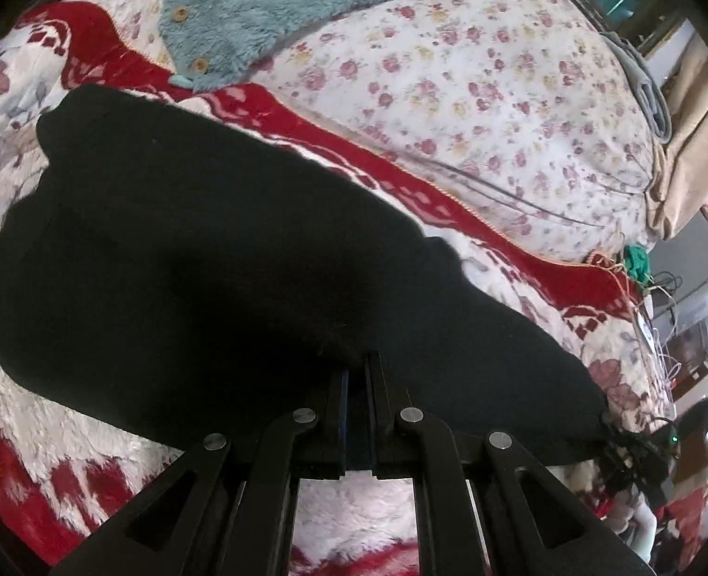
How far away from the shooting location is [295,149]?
259 mm

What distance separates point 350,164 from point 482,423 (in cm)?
27.8

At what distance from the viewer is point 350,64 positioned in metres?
0.307

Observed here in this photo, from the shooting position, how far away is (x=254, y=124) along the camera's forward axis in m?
0.259

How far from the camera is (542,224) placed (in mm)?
452

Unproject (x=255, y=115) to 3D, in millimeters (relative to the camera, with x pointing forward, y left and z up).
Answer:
(277, 114, 201)

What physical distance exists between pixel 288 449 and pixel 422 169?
0.419m

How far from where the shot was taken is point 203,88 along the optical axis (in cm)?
26.4

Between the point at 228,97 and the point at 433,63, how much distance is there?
0.294m

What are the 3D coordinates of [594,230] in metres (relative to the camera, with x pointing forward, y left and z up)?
(0.466, -0.539, 0.131)

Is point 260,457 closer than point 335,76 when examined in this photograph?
Yes

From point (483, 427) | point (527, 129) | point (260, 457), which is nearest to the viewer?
point (260, 457)

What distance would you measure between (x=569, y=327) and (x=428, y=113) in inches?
17.53

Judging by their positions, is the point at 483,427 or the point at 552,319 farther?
the point at 552,319

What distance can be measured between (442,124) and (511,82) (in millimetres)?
178

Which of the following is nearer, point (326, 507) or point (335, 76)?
point (326, 507)

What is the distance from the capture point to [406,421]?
0.072 metres

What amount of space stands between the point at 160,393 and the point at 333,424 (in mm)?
72

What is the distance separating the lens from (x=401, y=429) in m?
0.071

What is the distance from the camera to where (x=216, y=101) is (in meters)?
0.223

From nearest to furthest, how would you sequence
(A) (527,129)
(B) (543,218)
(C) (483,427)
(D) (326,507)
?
1. (D) (326,507)
2. (C) (483,427)
3. (A) (527,129)
4. (B) (543,218)

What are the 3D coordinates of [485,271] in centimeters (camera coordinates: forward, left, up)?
(28.9, -14.3, 1.8)

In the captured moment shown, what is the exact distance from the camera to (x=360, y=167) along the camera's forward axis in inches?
12.14
